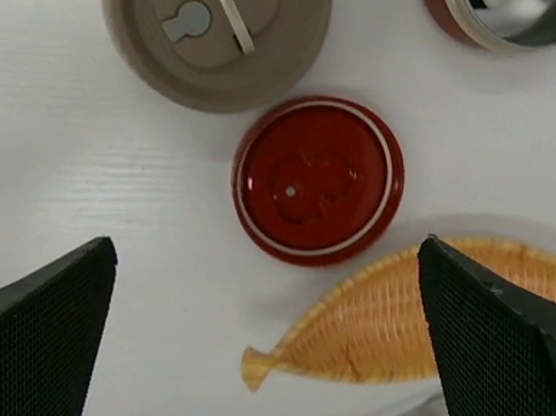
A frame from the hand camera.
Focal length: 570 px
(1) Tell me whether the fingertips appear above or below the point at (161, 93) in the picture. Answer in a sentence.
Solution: In the picture, the fingertips are below the point at (161, 93).
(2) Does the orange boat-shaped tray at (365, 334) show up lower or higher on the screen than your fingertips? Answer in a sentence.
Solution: The orange boat-shaped tray at (365, 334) is lower in the 2D image.
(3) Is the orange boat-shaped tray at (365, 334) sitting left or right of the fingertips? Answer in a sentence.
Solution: To line up with the orange boat-shaped tray at (365, 334), the gripper must shift right.
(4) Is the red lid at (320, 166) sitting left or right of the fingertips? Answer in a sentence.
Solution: To line up with the red lid at (320, 166), the gripper must shift right.
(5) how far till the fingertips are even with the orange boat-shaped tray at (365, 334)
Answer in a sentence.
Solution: The orange boat-shaped tray at (365, 334) lies ahead of the gripper tips, along the gripper axis, by 9.8 centimetres.
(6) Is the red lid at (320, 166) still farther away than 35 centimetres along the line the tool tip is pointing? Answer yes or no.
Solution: No
